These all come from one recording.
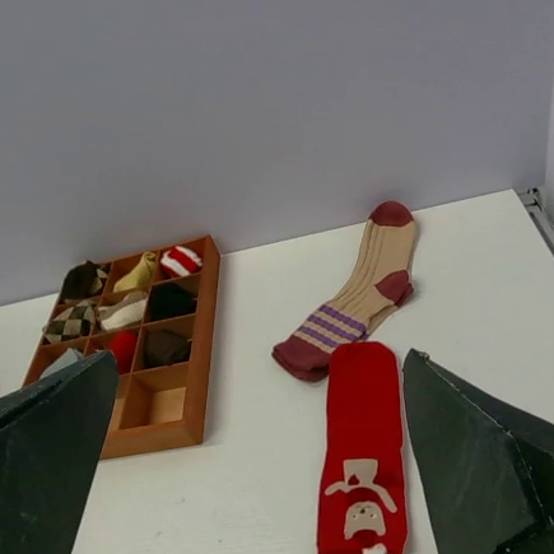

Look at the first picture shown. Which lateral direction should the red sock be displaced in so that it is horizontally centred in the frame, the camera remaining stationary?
Left
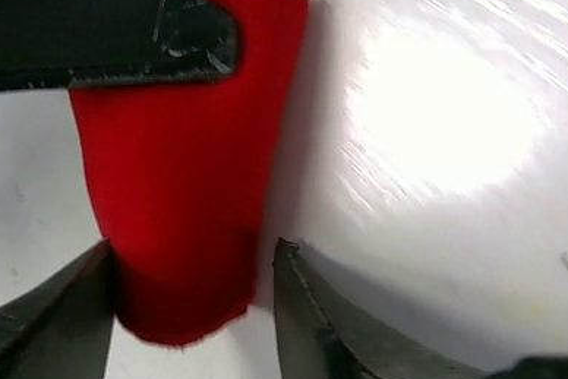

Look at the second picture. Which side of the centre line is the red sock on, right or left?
Left
